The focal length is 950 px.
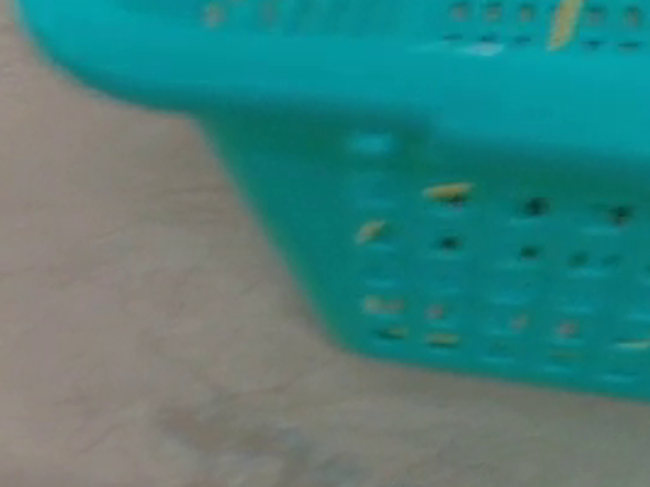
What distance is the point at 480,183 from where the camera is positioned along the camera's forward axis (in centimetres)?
13.5

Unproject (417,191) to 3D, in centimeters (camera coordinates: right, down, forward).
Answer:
(1.3, -0.7, 14.1)

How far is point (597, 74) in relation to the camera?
0.104 meters

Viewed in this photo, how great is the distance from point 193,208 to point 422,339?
0.080m

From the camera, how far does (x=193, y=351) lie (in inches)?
8.40

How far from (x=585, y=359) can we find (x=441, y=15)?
0.132 metres

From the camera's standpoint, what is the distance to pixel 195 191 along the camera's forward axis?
0.247 m

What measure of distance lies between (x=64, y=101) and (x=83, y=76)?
0.168 m

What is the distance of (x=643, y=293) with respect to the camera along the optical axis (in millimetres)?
154

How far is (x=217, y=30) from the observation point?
0.115 meters

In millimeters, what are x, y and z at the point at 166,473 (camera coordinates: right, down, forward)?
(-33, 48, 193)

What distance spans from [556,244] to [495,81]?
0.045 meters

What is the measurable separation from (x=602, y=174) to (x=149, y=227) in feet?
0.502

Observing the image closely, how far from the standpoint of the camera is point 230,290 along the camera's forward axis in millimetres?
224

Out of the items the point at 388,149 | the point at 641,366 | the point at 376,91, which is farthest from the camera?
the point at 641,366

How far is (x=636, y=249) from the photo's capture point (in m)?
0.142

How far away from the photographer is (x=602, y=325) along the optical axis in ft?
0.550

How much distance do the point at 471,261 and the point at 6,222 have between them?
139 mm

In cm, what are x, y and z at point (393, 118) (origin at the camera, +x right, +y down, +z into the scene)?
(0.7, -1.4, 10.8)

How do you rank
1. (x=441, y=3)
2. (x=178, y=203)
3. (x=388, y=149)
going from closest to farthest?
(x=388, y=149)
(x=178, y=203)
(x=441, y=3)

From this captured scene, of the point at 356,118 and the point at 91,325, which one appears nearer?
the point at 356,118

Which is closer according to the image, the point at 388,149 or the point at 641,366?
the point at 388,149

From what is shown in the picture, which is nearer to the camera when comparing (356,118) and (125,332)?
(356,118)
